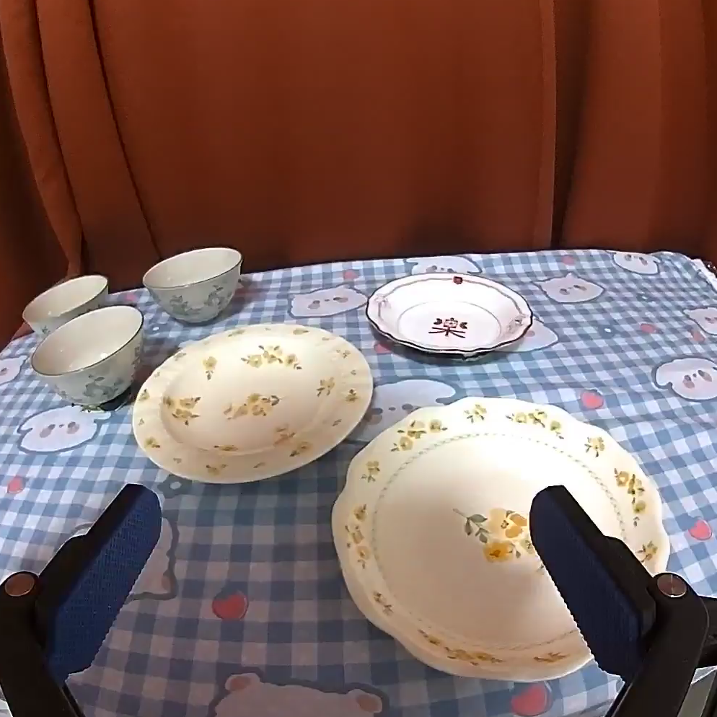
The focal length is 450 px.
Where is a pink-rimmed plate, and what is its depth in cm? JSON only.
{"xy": [433, 312], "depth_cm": 51.2}
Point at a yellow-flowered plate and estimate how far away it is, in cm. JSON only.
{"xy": [441, 566], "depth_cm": 25.2}
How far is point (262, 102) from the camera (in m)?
0.506
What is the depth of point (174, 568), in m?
0.265
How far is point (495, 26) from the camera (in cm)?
43.7
